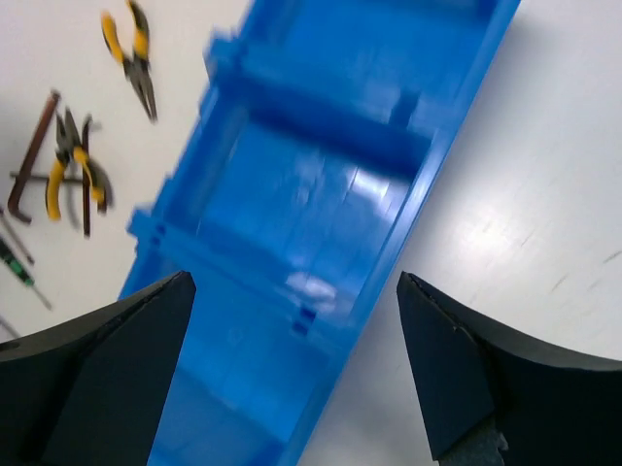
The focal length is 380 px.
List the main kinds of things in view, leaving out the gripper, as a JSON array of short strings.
["blue bins", "pliers with yellow and black handles", "thin rod-like tools", "screwdriver-like tool with a green and black handle", "white table surface"]
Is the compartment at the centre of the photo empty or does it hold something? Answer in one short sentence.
The compartment at the centre is empty.
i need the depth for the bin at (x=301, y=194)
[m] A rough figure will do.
0.38 m
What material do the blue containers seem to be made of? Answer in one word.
Plastic
